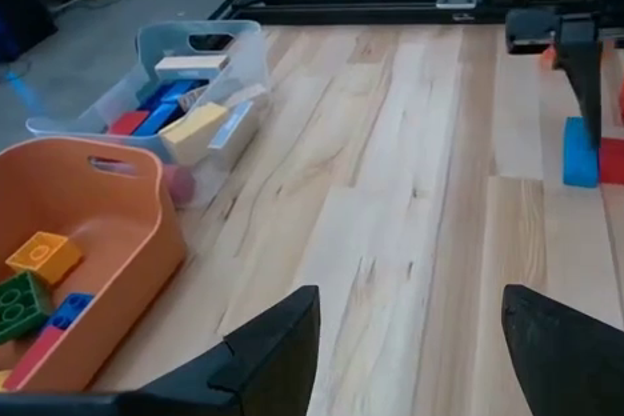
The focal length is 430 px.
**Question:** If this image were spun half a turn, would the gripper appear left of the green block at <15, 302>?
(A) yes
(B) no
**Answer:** A

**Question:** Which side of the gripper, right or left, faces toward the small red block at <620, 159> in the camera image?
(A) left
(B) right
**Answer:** B

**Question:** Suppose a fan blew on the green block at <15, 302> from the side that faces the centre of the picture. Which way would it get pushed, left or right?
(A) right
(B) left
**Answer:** B

